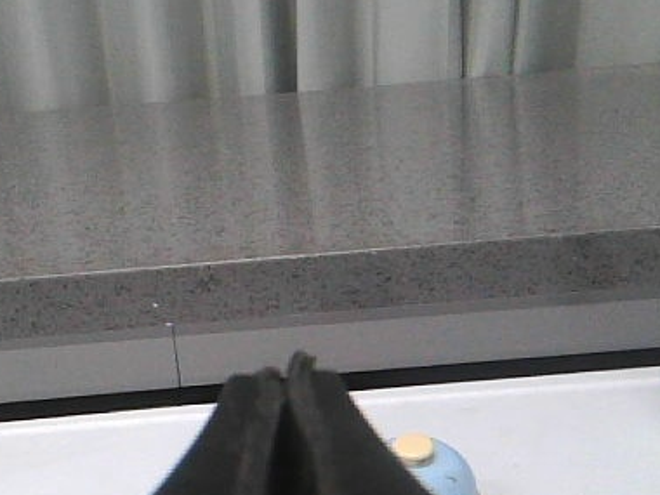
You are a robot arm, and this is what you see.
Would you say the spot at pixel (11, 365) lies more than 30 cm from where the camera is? Yep
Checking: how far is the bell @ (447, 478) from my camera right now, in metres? The bell @ (447, 478) sits about 0.407 m away.
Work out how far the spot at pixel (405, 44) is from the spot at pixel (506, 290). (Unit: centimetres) ~65.9 cm
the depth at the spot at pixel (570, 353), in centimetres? Around 56.0 cm.
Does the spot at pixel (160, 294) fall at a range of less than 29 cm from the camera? Nope
